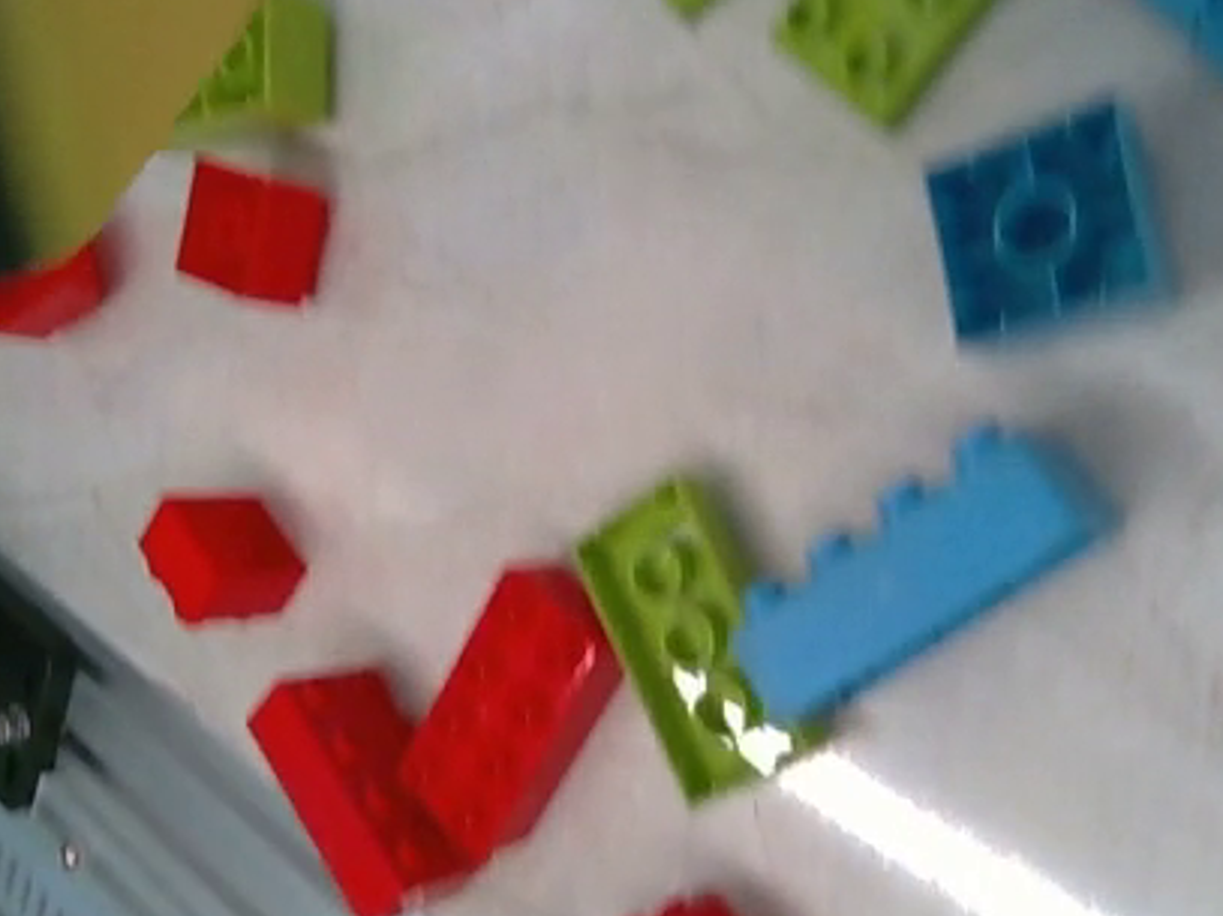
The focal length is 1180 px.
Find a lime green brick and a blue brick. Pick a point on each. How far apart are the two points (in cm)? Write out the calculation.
Lime green brick: at (662, 569), depth ≈ 25.3 cm
Blue brick: at (951, 548), depth ≈ 19.3 cm
Gap in the image plane ≈ 4.4 cm
Depth gap = 25.3 - 19.3 = 6.0 cm
Total distance = √(gap in the image plane² + depth gap²) = √(4.4² + 6.0²) = 7.4 cm
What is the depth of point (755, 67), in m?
0.241
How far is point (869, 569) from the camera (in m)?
0.201
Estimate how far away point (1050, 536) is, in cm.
18.4
